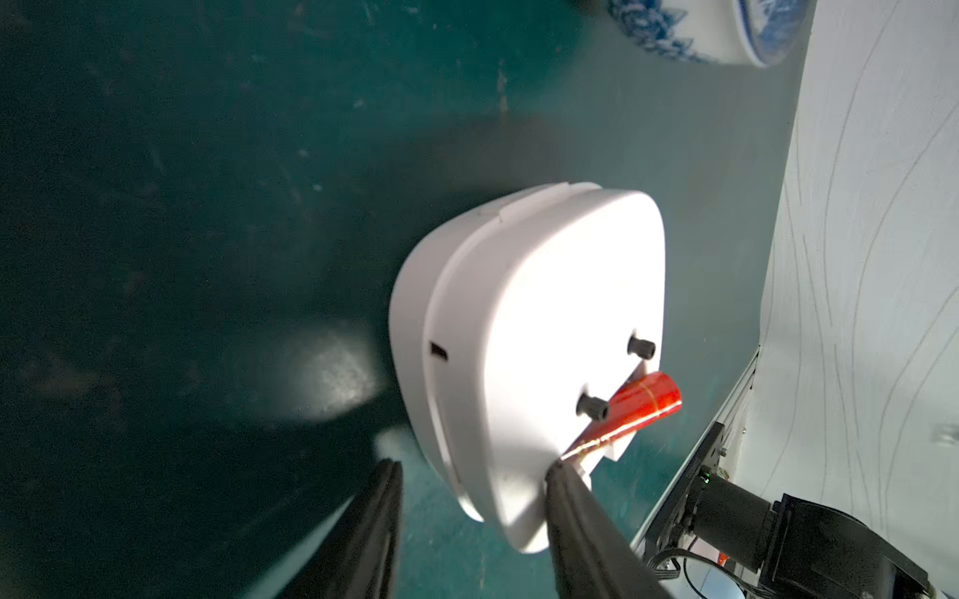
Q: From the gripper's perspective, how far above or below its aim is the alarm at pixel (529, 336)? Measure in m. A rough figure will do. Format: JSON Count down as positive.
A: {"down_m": -0.05}
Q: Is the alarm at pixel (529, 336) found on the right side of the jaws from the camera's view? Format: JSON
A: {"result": true}
